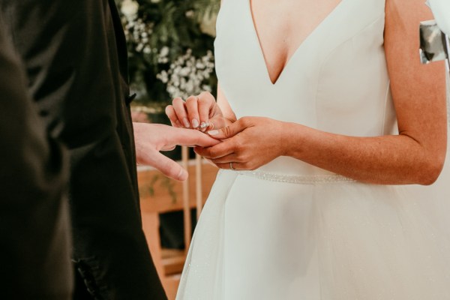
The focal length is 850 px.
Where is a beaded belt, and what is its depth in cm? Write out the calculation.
Position in the image: (298, 178)
Endpoints: (236, 171), (355, 181)
Size in the image = sqrt((355 - 236)^2 + (181 - 171)^2) = 119 px
Physical size ≈ 23.0 cm
Distance = focal length * physical size / size in the image = 850 * 23.0 / 119 = 164.3 cm
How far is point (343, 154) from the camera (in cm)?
155.4
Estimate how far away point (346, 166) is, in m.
1.569
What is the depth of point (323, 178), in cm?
163.9
